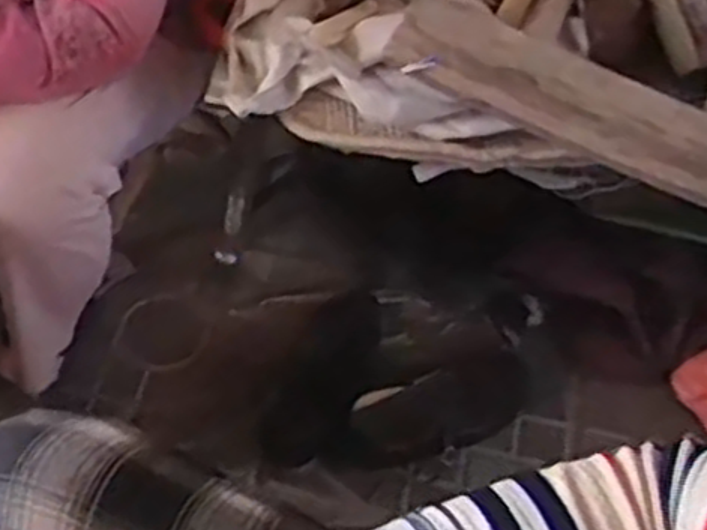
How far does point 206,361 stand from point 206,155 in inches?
11.09

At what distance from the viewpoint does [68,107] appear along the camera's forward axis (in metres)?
0.782

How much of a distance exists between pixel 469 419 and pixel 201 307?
1.134 feet

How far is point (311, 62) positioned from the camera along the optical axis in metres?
0.790

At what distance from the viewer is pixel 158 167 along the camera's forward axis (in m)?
1.264

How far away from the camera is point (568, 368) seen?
1177 mm

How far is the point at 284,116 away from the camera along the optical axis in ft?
2.665

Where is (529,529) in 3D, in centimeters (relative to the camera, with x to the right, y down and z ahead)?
(6.4, 10.0, 39.7)

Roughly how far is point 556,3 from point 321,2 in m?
0.208

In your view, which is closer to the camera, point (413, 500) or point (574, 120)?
point (574, 120)

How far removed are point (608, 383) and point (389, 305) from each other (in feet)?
0.825

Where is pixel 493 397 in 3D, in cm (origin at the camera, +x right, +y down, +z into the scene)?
(14.9, 14.7, 116.2)

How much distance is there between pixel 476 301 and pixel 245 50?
1.651 ft

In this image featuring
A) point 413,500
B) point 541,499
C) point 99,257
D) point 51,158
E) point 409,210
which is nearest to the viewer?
point 541,499

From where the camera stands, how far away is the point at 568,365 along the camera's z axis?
1179 millimetres

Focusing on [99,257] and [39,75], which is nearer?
[39,75]

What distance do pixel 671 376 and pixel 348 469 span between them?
0.357m

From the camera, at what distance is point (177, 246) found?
127.4cm

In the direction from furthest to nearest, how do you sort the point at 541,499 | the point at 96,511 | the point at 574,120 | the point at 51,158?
the point at 51,158, the point at 574,120, the point at 96,511, the point at 541,499

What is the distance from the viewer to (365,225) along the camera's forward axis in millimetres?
1224

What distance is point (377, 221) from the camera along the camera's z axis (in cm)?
121.7

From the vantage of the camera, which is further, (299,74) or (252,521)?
(299,74)

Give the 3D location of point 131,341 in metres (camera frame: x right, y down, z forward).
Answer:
(-0.260, 0.090, 1.134)
